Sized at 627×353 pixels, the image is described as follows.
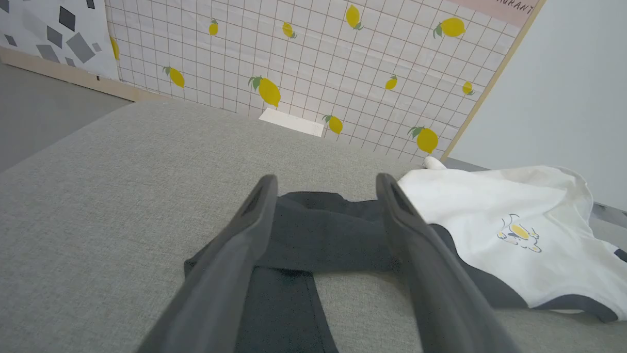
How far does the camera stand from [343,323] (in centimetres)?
19.5

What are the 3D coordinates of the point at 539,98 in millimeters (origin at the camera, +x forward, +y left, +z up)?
(938, -881, 302)

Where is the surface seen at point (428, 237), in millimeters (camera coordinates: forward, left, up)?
(88, -40, -21)

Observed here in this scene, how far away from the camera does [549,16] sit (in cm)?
77.4

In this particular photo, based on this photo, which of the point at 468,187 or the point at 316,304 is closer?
the point at 316,304

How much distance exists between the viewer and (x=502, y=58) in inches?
28.54

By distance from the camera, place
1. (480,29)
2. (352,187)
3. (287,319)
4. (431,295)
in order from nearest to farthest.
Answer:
(431,295) → (287,319) → (352,187) → (480,29)

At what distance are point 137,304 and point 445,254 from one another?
20.1 cm

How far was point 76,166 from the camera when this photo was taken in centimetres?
26.1

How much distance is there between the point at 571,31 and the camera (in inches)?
31.00

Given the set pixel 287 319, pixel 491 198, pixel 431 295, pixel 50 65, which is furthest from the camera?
pixel 50 65

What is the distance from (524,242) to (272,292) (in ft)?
1.082

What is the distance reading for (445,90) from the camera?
80.6 cm

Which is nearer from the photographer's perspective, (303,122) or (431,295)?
(431,295)

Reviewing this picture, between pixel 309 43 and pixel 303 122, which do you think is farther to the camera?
pixel 303 122

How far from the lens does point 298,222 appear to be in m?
0.227

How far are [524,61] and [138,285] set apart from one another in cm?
123.1

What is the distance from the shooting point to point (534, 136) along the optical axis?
3.391ft

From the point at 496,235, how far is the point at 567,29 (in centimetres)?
97.9

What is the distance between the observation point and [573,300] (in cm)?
24.2

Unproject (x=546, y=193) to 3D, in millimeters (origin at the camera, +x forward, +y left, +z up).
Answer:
(394, -375, -27)

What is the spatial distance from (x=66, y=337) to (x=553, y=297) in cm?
40.5

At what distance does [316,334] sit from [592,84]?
1.339m
